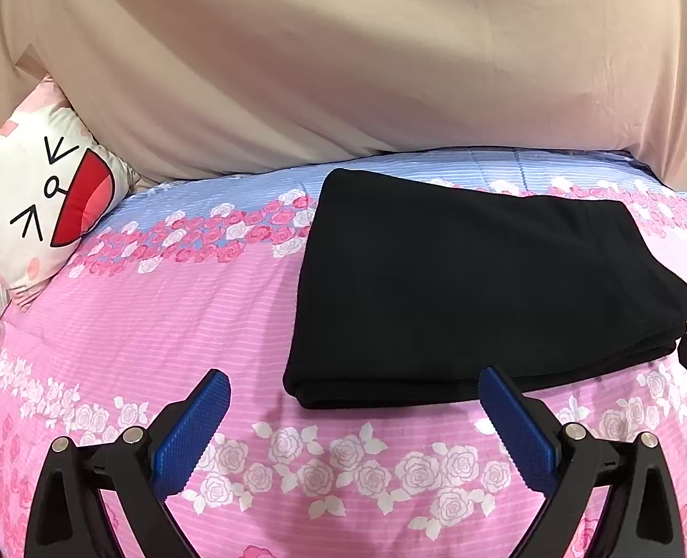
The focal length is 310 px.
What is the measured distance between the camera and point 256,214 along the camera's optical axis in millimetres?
378

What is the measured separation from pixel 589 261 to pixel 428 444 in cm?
18.5

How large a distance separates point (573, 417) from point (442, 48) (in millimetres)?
348

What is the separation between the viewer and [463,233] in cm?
22.5

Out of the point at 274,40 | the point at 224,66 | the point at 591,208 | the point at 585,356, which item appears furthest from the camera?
the point at 224,66

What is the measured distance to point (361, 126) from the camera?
1.216 ft

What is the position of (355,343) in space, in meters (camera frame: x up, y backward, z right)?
(-0.037, -0.172, 0.007)

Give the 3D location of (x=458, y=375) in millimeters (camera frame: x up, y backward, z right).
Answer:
(-53, -153, 62)

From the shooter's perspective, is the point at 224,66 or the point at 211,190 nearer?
the point at 224,66

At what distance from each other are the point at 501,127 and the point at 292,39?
281mm

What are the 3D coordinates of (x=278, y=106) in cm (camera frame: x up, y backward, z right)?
(22.5, -35.0, -8.6)

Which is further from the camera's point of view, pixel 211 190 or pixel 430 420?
pixel 211 190

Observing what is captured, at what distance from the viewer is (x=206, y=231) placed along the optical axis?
371 mm

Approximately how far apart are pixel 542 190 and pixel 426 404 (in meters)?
0.336

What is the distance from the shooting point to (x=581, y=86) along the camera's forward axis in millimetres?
236

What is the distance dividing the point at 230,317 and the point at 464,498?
0.750ft

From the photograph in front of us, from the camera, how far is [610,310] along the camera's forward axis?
15.0 centimetres

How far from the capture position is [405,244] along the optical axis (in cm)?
22.7

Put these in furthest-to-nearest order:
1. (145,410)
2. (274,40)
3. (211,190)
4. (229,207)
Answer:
(211,190) > (229,207) > (274,40) > (145,410)

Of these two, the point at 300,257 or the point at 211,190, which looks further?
the point at 211,190

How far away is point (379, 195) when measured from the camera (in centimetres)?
27.3

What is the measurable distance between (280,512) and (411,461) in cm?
8.5

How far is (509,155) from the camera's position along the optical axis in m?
0.385
